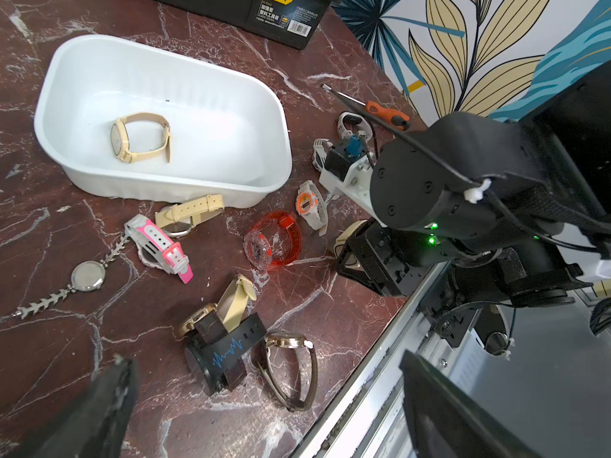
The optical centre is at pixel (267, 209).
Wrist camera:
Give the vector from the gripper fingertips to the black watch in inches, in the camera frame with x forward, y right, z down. [4.9, -1.4, 2.1]
